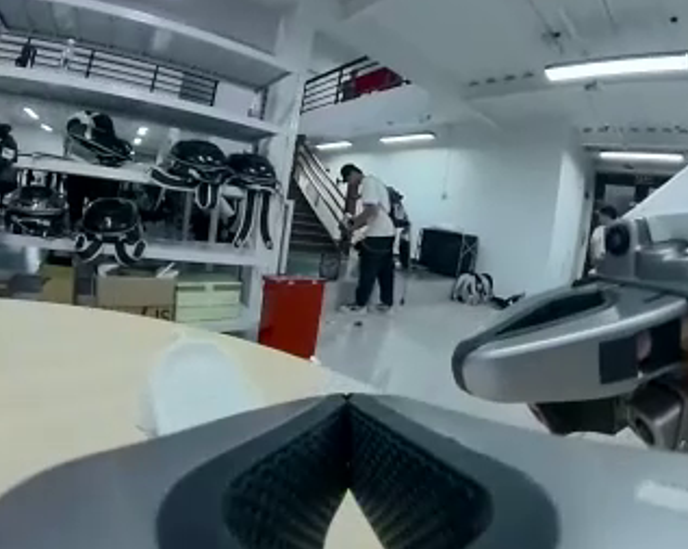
<question>0.8 meters: is the surface at (66, 317) farther than that from the camera?</question>
<answer>no</answer>
<question>Is the surface at (109, 20) further away from the camera than the surface at (413, 287)?</question>
<answer>no</answer>
<question>Give the depth of the surface at (537, 254) relative to the camera. (Unit: m) Roughly is fine.</question>
<answer>4.2 meters</answer>
<question>Judging from the image, how far is the surface at (66, 317) from the surface at (413, 287)? (Unit: m) Roughly is fine.</question>
<answer>4.1 meters</answer>
<question>What distance separates the surface at (109, 20) from the surface at (192, 42)? (Unit: m) Roughly is fine.</question>
<answer>0.5 meters</answer>
<question>Hey, which is nearer the camera, the surface at (628, 176) or the surface at (192, 42)?</question>
<answer>the surface at (192, 42)</answer>
<question>For this image, determine the depth of the surface at (467, 55). (Unit: m) Roughly is fine.</question>
<answer>3.0 meters</answer>
